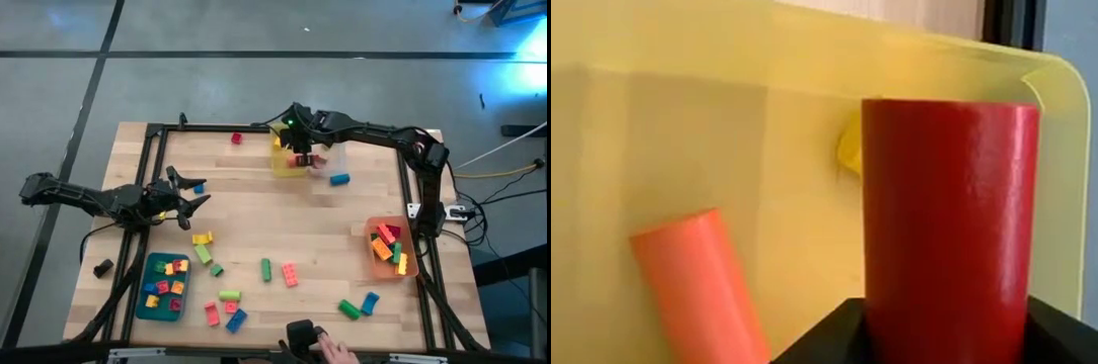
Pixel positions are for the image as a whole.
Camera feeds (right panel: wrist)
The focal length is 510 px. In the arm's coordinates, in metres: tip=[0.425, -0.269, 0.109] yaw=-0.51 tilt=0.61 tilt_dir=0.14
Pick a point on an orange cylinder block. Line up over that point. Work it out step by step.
Orange cylinder block: pixel (704, 313)
Spot straight below the gripper: (780, 286)
Gap right in the picture ≈ -0.034 m
Gap up in the picture ≈ -0.004 m
Picture right, in the arm's axes = (cos(yaw), sin(yaw)) = (cos(-0.51), sin(-0.51)) = (0.873, -0.488)
Picture up, in the arm's axes = (-sin(yaw), cos(yaw)) = (0.488, 0.873)
Move = gap right × picture right + gap up × picture up = -0.034 × (0.873, -0.488) + (-0.004) × (0.488, 0.873) = (-0.032, 0.013) m
New position = tip + move = (0.425, -0.269) + (-0.032, 0.013) = (0.393, -0.256) m
Length of the move = √((-0.032)² + 0.013²) = 0.035 m
Lined up before moving (within 0.02 m)? 0.035 ≥ 0.02, so no
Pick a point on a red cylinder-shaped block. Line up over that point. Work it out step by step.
Red cylinder-shaped block: pixel (950, 257)
Spot straight below the gripper: (780, 286)
Gap right in the picture ≈ -0.015 m (as if seen from straight overhead; perspective puts the point's pixel right of the landing spot)
Gap up in the picture ≈ 0.016 m
Picture right, in the arm's axes = (cos(yaw), sin(yaw)) = (cos(-0.51), sin(-0.51)) = (0.873, -0.488)
Picture up, in the arm's axes = (-sin(yaw), cos(yaw)) = (0.488, 0.873)
Move = gap right × picture right + gap up × picture up = -0.015 × (0.873, -0.488) + 0.016 × (0.488, 0.873) = (-0.005, 0.021) m
New position = tip + move = (0.425, -0.269) + (-0.005, 0.021) = (0.420, -0.248) m
Length of the move = √((-0.005)² + 0.021²) = 0.022 m
Lined up before moving (within 0.02 m)? 0.022 ≥ 0.02, so no
